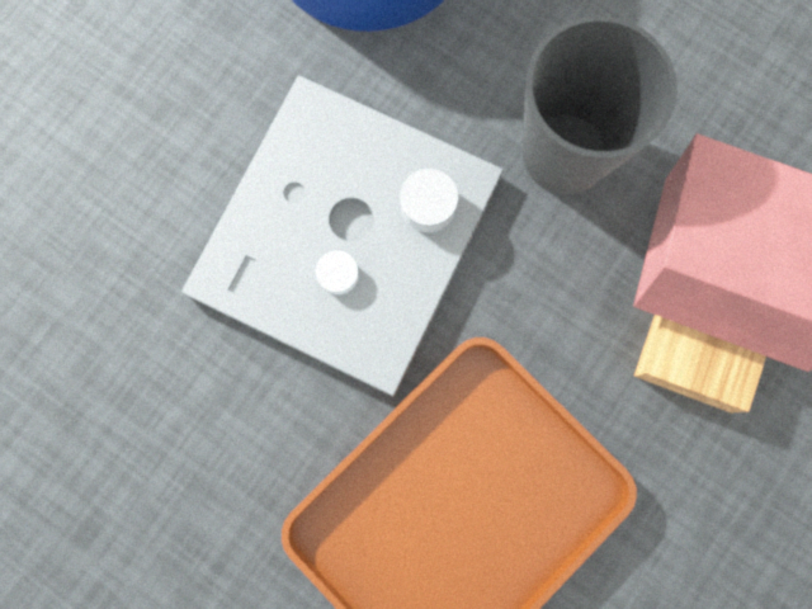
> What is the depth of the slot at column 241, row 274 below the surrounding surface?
3 millimetres
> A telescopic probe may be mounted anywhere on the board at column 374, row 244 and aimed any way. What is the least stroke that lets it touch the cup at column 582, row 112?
15 millimetres
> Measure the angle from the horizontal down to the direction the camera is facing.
81 degrees
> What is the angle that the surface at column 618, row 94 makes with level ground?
83 degrees
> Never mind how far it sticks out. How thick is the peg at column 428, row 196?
32 millimetres
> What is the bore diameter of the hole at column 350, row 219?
27 millimetres
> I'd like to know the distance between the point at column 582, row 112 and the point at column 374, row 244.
150 millimetres
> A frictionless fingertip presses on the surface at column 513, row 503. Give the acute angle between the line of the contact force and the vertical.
0 degrees
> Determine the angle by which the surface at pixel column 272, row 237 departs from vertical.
90 degrees
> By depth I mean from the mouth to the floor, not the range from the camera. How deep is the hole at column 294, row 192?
3 millimetres
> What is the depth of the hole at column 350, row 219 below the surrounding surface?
11 millimetres
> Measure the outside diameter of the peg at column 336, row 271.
23 millimetres
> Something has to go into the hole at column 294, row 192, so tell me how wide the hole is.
13 millimetres
